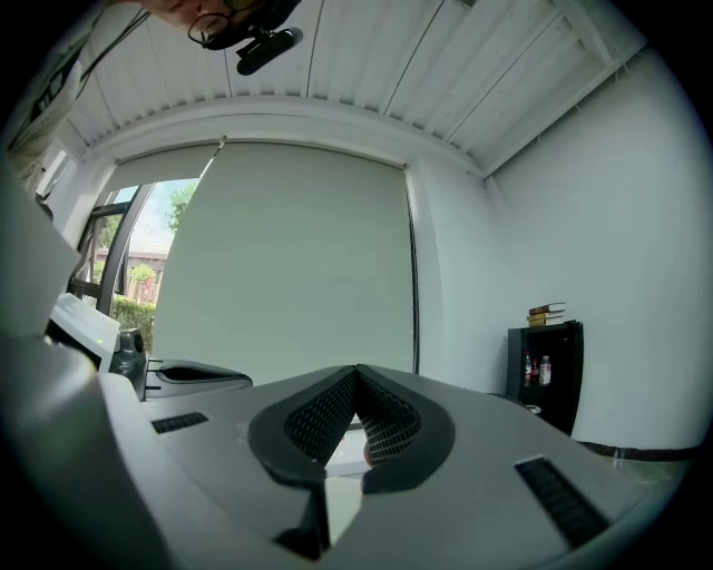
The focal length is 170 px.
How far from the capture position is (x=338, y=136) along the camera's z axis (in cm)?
121.7

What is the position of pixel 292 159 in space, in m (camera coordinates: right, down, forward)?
(-0.545, -1.054, 1.186)

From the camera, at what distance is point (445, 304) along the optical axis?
96.8 cm

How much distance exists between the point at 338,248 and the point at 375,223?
380mm

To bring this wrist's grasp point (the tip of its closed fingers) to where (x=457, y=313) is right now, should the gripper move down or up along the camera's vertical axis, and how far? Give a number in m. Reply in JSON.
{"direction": "down", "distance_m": 0.136}

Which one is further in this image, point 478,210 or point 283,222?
point 478,210

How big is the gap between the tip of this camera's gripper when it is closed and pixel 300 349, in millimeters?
954

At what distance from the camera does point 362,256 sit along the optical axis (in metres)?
1.17

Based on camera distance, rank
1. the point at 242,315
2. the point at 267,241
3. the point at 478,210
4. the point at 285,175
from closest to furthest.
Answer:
the point at 242,315, the point at 267,241, the point at 285,175, the point at 478,210

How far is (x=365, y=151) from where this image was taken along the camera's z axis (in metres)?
1.35

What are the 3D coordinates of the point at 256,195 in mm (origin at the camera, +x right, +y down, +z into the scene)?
(-736, -654, 1050)

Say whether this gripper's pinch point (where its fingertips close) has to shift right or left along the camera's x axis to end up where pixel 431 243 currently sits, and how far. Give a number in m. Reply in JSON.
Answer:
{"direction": "right", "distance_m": 0.528}

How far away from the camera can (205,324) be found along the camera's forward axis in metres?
0.81

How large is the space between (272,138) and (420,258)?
1674mm

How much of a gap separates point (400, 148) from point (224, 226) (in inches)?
64.85

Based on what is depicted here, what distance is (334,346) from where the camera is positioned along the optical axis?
99.1cm

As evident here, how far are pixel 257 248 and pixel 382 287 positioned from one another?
87.2cm

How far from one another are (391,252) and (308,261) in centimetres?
60.8

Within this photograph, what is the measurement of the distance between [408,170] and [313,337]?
5.529 feet

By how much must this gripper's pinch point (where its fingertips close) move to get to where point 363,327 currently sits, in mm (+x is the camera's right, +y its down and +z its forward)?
(51, 229, 956)

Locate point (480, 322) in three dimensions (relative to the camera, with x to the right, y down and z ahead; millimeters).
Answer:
(886, 274, 1034)

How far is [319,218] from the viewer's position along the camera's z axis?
3.730ft

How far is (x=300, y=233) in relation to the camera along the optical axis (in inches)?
42.52

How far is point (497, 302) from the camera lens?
1138mm

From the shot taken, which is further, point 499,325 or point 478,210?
point 478,210

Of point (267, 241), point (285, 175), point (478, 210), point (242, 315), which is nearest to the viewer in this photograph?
point (242, 315)
